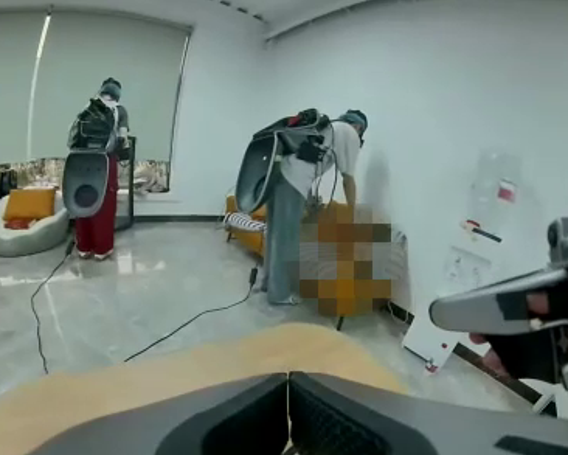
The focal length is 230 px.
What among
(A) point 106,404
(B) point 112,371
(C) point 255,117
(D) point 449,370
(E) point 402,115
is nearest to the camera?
(A) point 106,404

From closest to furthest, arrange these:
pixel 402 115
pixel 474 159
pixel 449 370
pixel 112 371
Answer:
1. pixel 112 371
2. pixel 449 370
3. pixel 474 159
4. pixel 402 115

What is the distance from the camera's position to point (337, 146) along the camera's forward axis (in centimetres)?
136.9

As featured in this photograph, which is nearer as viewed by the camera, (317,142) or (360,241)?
(317,142)

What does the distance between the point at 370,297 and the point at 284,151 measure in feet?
3.468

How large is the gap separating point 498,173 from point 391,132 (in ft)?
3.110

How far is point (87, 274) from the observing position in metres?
1.450

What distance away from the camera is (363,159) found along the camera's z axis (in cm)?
198.8

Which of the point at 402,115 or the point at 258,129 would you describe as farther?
the point at 258,129

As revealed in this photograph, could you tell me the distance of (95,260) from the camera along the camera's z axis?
166.7cm

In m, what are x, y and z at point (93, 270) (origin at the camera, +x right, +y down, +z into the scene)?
(-1.478, 0.292, 1.510)

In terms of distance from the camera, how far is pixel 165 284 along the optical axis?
61.55 inches

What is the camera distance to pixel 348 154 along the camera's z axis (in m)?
1.398

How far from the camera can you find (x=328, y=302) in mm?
1385

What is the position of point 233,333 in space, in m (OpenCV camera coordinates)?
(-0.289, 0.591, 1.219)

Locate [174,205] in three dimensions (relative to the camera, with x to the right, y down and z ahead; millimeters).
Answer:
(-1454, -315, 2995)

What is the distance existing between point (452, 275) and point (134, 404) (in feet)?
4.903

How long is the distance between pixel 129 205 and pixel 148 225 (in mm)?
347

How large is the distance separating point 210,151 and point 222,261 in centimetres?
173.9

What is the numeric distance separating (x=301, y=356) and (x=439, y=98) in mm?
1927

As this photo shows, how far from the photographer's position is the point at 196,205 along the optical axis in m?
3.186

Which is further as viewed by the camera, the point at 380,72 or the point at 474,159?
the point at 380,72

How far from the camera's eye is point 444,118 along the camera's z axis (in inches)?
56.95
